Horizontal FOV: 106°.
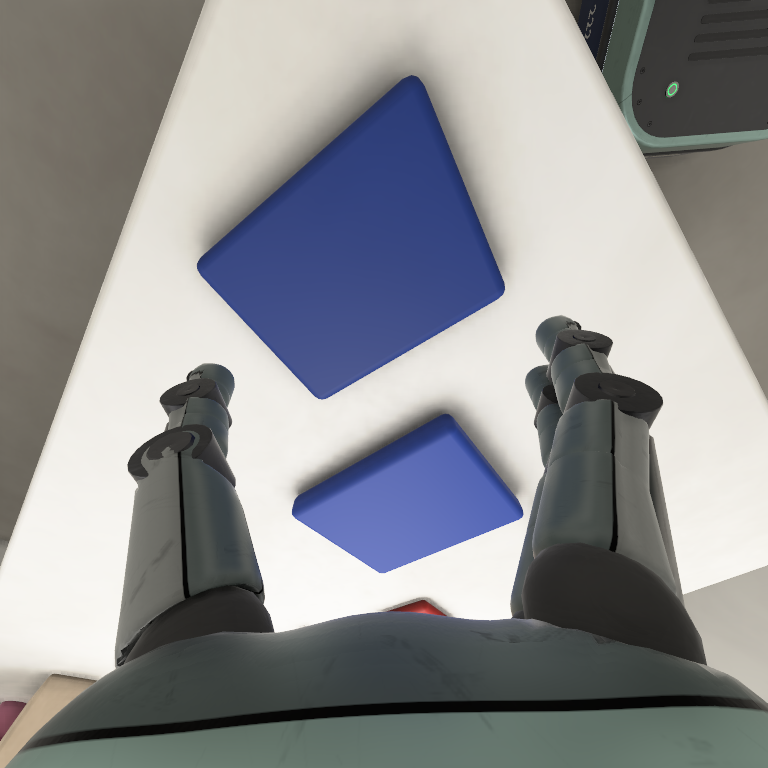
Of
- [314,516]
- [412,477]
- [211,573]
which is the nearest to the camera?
[211,573]

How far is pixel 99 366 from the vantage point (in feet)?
0.839

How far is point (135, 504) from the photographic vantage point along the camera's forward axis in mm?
65

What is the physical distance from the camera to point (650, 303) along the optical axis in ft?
0.773

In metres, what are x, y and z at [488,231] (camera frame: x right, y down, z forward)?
(0.075, -0.110, 0.206)

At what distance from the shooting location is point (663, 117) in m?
0.550

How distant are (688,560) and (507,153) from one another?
2.139 feet

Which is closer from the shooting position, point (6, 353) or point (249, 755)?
point (249, 755)

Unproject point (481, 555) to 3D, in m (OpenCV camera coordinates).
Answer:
(0.149, 0.262, 0.435)

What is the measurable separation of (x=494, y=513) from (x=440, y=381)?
0.180m

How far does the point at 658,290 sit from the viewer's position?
0.755 ft

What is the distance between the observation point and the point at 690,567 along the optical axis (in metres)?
0.468

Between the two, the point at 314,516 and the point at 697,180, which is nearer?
the point at 314,516

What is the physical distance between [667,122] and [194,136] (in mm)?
846

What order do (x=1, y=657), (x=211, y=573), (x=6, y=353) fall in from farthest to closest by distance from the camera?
(x=6, y=353) > (x=1, y=657) > (x=211, y=573)

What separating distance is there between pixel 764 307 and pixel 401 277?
1577 mm

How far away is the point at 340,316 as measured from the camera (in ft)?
0.696

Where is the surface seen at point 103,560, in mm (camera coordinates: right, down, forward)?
(-415, 261, 421)

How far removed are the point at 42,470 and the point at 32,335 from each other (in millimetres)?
1134

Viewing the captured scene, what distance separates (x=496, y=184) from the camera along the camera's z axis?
0.627 ft

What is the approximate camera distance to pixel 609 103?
17.2 centimetres

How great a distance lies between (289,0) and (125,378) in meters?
0.294

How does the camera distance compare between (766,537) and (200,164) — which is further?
(766,537)
